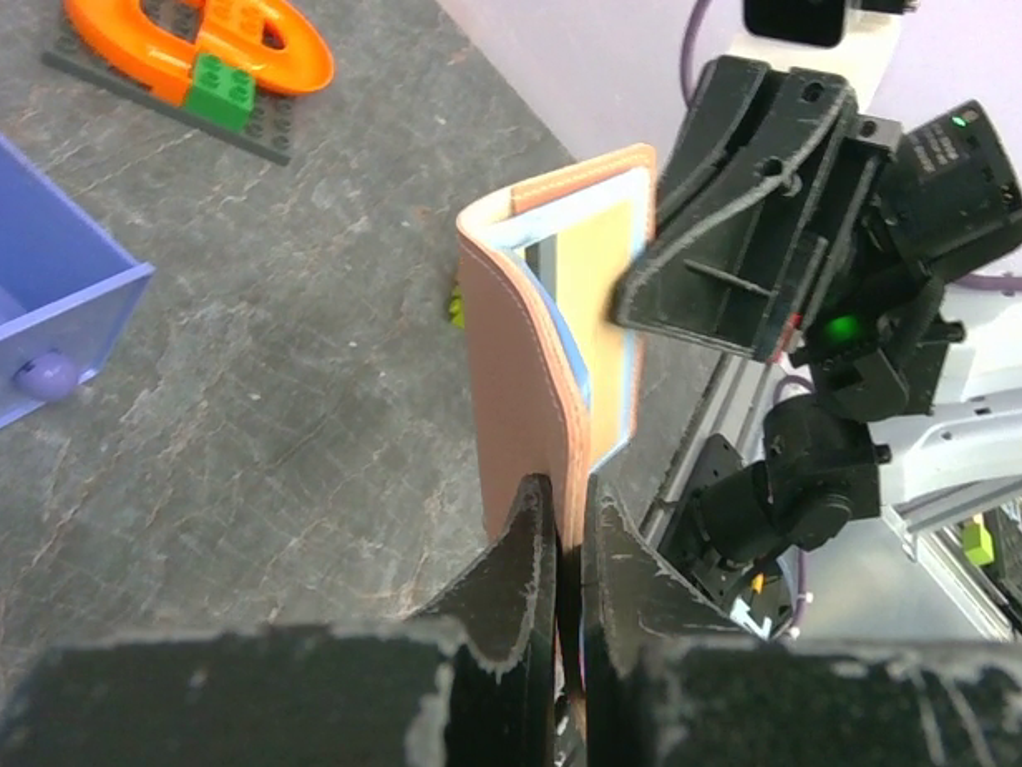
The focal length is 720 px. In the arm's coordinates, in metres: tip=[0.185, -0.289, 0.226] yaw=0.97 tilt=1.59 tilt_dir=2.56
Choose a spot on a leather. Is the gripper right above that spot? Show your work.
Leather: at (528, 407)
Spot straight below the gripper: (230, 736)
Offset right in the image ≈ -0.023 m, ignoring height (the point only appears right of the landing spot because of the viewpoint)
Offset up in the image ≈ -0.001 m
Image right, in the arm's axes = (cos(yaw), sin(yaw)) = (cos(0.97), sin(0.97)) = (0.565, 0.825)
Image up, in the arm's axes = (-sin(yaw), cos(yaw)) = (-0.825, 0.565)
Move = offset right × image right + offset up × image up = -0.023 × (0.565, 0.825) + (-0.001) × (-0.825, 0.565) = (-0.012, -0.020) m
New position = tip + move = (0.185, -0.289) + (-0.012, -0.020) = (0.173, -0.309) m
Distance to move = √((-0.012)² + (-0.020)²) = 0.023 m
Lined up (within 0.02 m)? 0.023 ≥ 0.02, so no
